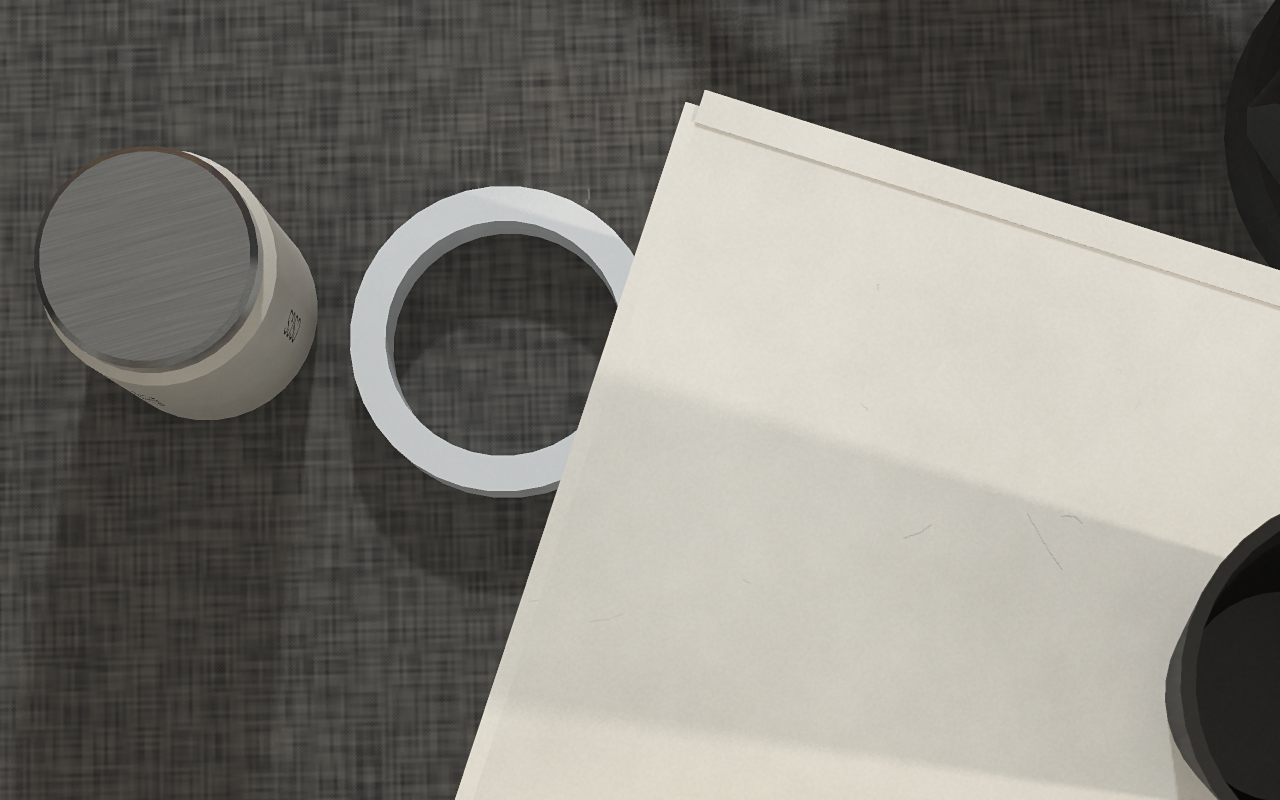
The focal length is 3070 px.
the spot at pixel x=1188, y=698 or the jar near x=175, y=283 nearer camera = spot at pixel x=1188, y=698
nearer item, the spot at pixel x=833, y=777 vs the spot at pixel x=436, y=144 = spot at pixel x=833, y=777
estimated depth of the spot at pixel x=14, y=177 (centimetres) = 101.6
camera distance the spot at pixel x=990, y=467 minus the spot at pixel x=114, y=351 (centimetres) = -17.4
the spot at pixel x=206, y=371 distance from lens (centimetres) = 90.7
